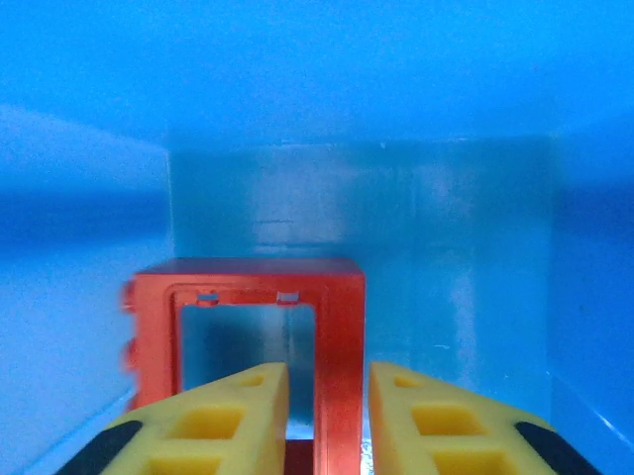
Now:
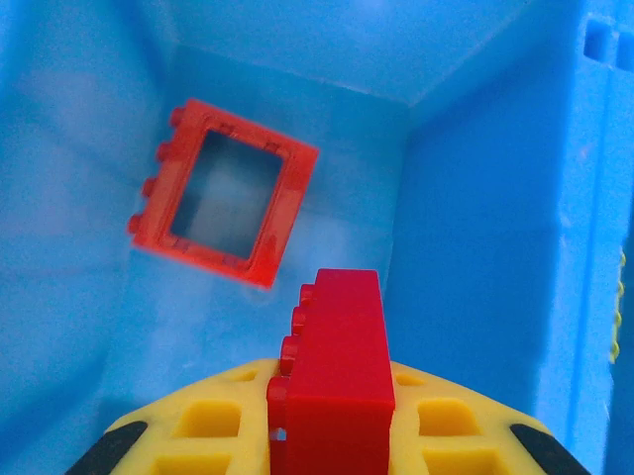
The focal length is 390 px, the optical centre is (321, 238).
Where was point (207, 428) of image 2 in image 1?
on the gripper
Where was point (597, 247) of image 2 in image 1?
out of view
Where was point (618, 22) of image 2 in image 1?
out of view
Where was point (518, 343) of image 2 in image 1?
out of view
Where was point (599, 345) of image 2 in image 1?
out of view
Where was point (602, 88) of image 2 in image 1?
out of view
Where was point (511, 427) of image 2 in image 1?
on the gripper
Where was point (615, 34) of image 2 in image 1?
out of view
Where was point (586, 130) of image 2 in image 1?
out of view
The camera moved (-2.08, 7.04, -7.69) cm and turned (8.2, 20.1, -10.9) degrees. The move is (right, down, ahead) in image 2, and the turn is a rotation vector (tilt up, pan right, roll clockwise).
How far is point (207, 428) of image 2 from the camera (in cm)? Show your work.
In image 1: it moves with the camera, so can't triangulate
Estimated depth ≈ 6.4 cm
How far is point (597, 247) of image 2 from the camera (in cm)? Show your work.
In image 1: out of view, so can't triangulate
Estimated depth ≈ 10.3 cm
